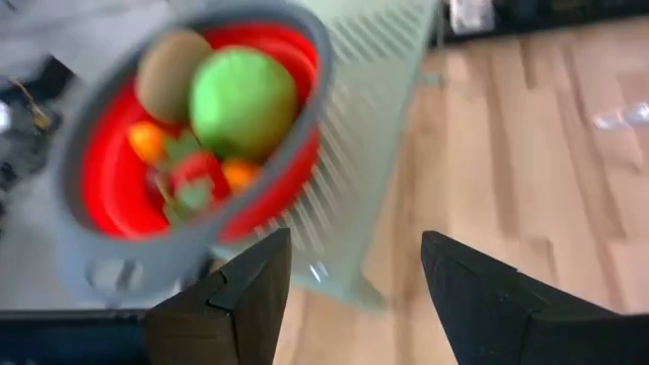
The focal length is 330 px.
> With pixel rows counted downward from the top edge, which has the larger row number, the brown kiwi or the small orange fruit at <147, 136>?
the small orange fruit
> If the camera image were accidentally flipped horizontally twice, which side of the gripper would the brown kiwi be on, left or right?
left
